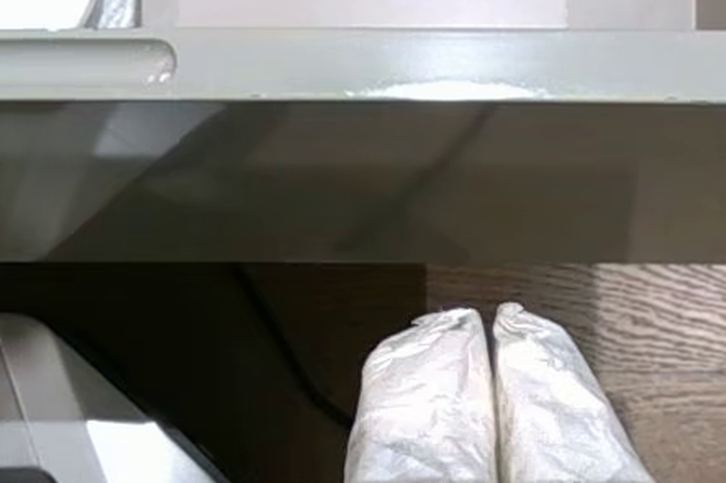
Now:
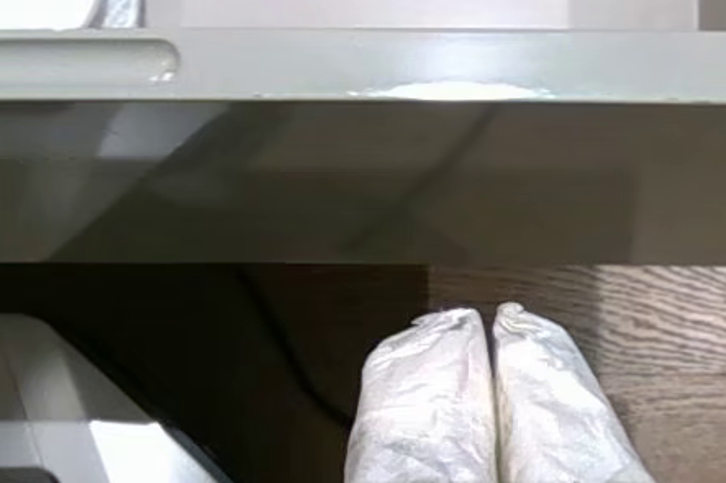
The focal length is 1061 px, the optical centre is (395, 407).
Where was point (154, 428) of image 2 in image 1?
[151, 427]
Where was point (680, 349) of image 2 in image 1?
[678, 347]
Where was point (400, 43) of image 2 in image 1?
[396, 42]
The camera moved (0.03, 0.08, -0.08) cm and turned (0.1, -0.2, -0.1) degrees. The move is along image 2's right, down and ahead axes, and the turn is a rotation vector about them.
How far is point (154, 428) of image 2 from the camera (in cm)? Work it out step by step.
In image 1: (151, 427)
Lens distortion: small
Without the rotation = (151, 427) rotated by (-0.1, 0.2, 0.1) degrees = (155, 428)
Shift in x = 155 - 154 = 1 px, too small to triangulate
Depth ≈ 60.0 cm
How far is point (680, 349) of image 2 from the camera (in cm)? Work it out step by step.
In image 1: (678, 347)
Lens distortion: small
Without the rotation = (678, 347) rotated by (-0.1, 0.2, 0.1) degrees = (682, 349)
Shift in x = 682 - 680 = 2 px, too small to triangulate
Depth ≈ 83.7 cm
